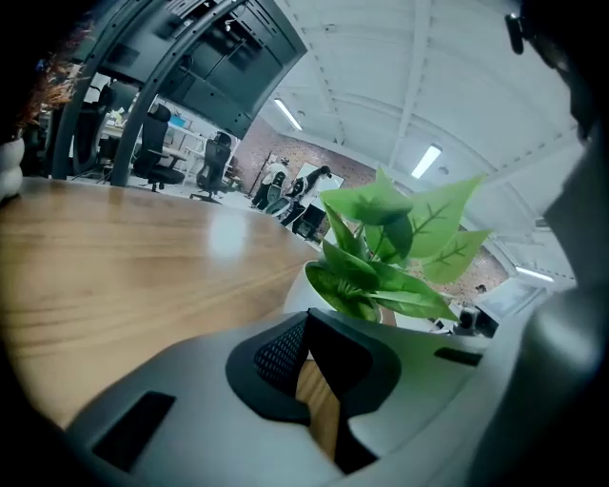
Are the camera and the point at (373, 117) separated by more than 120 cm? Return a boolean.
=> true
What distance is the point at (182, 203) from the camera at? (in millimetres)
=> I'd say 274 mm.
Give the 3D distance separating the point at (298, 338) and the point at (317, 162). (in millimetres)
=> They're about 3993 mm apart.
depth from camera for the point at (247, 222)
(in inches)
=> Approximately 15.9 in.
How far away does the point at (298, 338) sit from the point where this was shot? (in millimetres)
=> Estimated at 86 mm.
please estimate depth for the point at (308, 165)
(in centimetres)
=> Depth: 347.2 cm.
